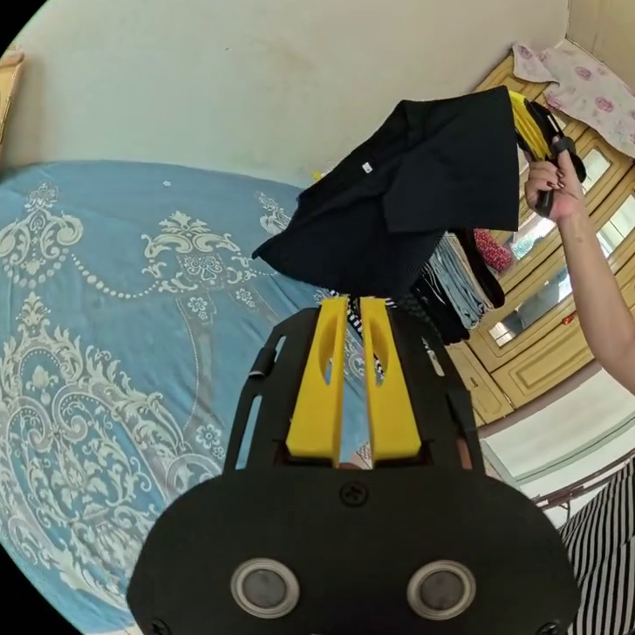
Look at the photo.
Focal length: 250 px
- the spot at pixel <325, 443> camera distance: 6 centimeters
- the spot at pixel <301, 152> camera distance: 90 centimeters
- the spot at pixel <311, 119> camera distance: 78 centimeters
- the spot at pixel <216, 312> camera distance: 45 centimeters
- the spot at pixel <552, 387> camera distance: 101 centimeters
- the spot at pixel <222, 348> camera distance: 42 centimeters
